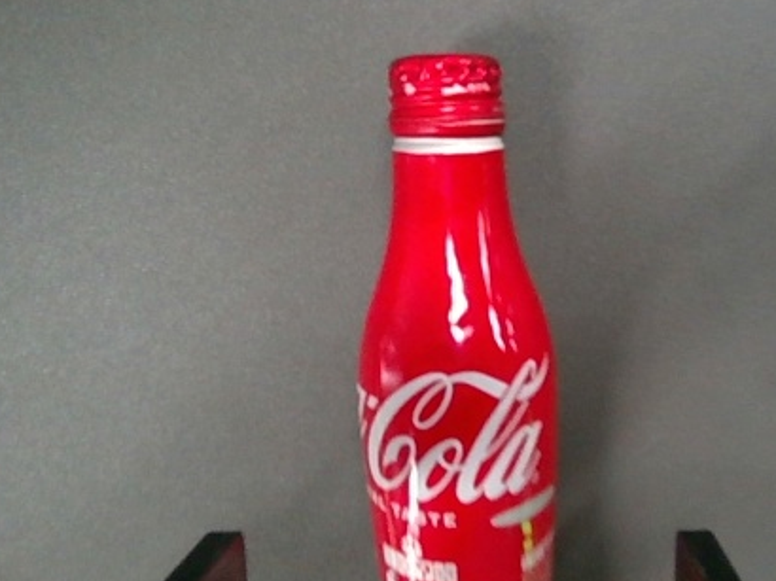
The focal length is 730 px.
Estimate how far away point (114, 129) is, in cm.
20.2
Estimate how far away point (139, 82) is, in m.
0.200
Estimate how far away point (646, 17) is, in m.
0.197
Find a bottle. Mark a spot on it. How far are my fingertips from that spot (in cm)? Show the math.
Where the fingertips would meet: at (453, 545), depth ≈ 15.5 cm
Bottle: at (458, 388), depth ≈ 16.2 cm
Ahead = object depth - fingertip depth = 16.2 - 15.5 = 0.7 cm
Right of the fingertips ≈ 0.1 cm
Down from the fingertips ≈ -3.2 cm
Straight-line distance = √(ahead² + right² + down²) = √(0.7² + 0.1² + (-3.2)²) = 3.3 cm
